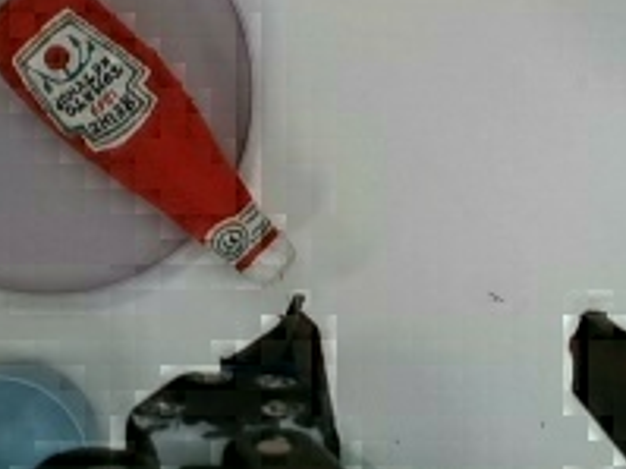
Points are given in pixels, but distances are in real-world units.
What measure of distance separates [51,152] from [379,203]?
195mm

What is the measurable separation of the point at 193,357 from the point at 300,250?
9.0 cm

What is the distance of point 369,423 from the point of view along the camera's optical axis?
581 mm

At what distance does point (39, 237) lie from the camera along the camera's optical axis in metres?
0.559

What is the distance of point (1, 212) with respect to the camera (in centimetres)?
55.6

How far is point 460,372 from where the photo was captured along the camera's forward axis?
58.4cm

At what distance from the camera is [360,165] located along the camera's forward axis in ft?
1.883

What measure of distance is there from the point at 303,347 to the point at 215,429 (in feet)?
0.103

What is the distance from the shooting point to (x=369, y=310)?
579mm

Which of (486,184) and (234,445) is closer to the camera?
(234,445)

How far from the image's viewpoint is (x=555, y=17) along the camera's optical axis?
1.900 feet

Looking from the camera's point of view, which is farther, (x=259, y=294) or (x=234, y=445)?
(x=259, y=294)

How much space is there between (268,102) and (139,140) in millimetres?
86

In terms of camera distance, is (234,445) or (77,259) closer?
(234,445)

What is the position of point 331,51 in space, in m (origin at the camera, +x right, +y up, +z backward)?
(0.011, 0.108, -0.568)

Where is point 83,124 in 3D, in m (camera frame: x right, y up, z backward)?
(-0.126, 0.060, -0.520)

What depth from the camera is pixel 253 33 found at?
56.3 centimetres

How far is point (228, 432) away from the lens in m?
0.115

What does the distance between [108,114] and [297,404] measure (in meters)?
0.418

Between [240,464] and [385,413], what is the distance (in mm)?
484

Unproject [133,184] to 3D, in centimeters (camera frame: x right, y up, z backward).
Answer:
(-9.9, 2.8, -52.7)
